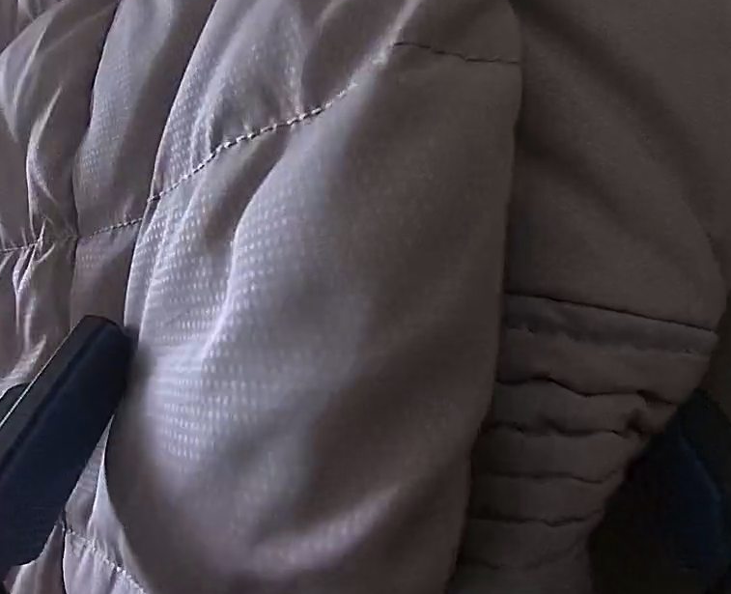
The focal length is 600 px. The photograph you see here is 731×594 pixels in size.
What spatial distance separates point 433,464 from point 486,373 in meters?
0.013

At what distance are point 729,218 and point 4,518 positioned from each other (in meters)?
0.115

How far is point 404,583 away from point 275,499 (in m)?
0.020

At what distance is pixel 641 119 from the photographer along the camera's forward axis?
7.6cm

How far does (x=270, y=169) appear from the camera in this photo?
8.1 centimetres

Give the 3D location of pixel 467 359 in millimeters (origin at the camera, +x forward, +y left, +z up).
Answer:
(71, -12, -8)

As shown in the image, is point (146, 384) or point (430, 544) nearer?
point (430, 544)

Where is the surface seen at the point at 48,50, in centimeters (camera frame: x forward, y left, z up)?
(13.6, 8.8, 6.3)

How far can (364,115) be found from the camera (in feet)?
0.230

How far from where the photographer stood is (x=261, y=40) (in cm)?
8.5

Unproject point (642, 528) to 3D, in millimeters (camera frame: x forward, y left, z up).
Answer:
(96, -50, -46)

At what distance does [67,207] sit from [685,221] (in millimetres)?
130

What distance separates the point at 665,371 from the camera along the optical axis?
0.076m

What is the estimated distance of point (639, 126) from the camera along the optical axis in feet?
0.248

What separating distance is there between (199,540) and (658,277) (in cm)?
7.5

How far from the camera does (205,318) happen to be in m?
0.088

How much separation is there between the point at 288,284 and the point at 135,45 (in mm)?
82

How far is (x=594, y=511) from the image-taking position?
0.080m

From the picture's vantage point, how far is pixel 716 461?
7.1 cm

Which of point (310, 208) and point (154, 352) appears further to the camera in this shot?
point (154, 352)
